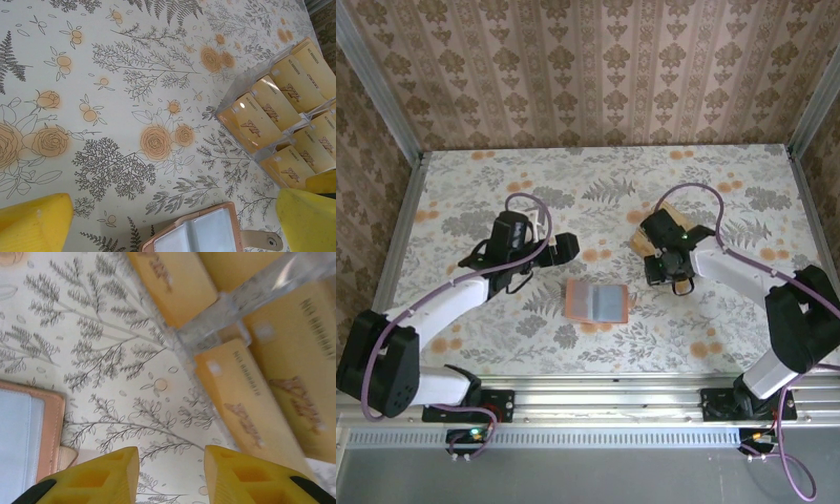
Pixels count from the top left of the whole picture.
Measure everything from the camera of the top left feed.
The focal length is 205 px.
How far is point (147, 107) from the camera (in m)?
0.243
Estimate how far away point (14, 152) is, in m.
0.166
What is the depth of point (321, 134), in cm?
29.8
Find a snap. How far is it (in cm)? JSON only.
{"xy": [260, 240], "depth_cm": 24.7}
